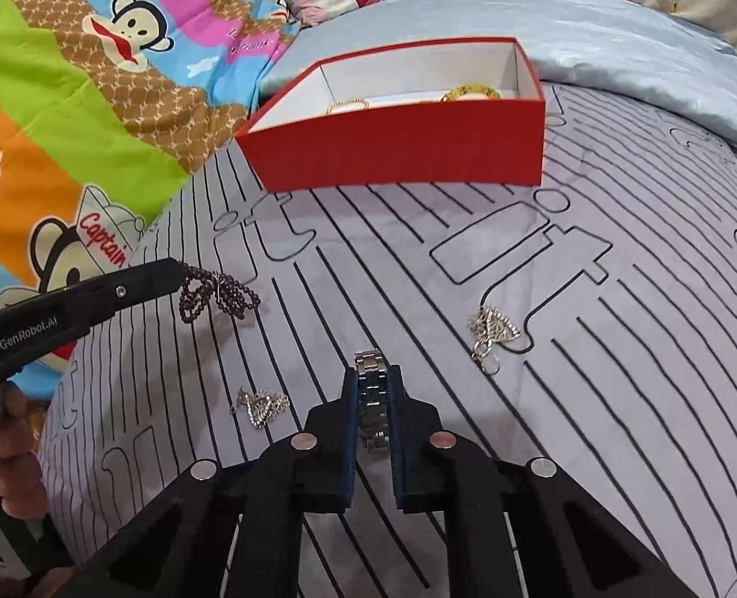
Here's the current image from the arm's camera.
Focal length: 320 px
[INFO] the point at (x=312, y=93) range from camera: 31 cm.
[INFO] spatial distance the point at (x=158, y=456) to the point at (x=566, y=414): 24 cm.
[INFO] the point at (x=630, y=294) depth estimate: 13 cm.
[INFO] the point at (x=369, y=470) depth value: 13 cm.
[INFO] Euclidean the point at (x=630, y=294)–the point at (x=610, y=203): 7 cm.
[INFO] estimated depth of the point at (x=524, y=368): 14 cm.
